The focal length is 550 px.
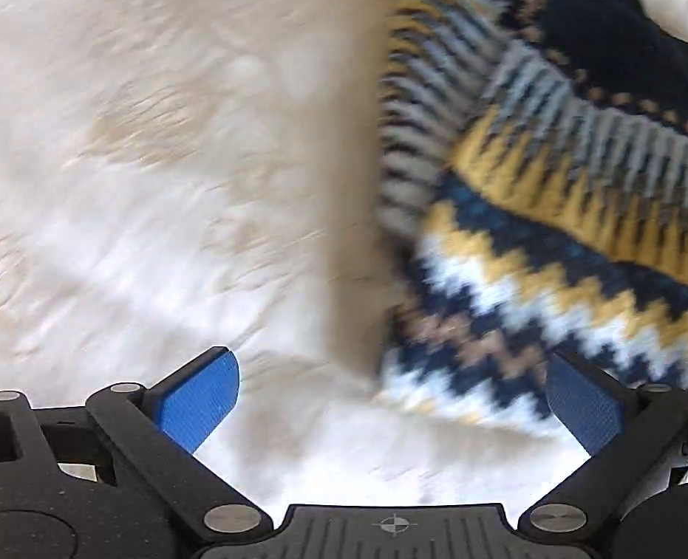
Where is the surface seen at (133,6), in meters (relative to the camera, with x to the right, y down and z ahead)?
(-0.109, -0.133, 0.237)

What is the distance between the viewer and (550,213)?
0.728 ft

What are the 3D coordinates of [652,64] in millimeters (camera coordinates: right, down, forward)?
(175, -121, 262)

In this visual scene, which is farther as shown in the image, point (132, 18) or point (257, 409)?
point (132, 18)

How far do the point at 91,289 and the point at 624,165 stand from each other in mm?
244

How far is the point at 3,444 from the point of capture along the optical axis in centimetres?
8.0

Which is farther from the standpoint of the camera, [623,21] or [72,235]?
[623,21]

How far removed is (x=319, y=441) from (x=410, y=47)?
0.177 metres

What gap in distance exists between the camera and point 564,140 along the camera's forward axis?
23.6 centimetres

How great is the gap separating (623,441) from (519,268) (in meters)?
0.144

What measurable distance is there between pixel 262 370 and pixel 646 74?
25.3 cm

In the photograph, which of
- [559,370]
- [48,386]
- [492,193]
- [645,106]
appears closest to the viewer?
[559,370]

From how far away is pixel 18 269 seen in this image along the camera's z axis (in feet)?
0.644

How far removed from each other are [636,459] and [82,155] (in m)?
0.224

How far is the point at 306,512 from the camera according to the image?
6.5cm

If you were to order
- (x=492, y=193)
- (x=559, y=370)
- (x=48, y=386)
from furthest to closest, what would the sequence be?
(x=492, y=193)
(x=48, y=386)
(x=559, y=370)

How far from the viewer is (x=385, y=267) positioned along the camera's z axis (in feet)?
0.718

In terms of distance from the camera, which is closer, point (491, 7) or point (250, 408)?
point (250, 408)

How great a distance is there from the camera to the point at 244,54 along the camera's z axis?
23.8 centimetres

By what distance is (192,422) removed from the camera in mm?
116

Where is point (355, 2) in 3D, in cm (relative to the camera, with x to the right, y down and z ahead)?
(0.4, -14.1, 25.6)

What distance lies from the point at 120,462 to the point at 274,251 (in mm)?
141

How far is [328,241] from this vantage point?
21.9 cm
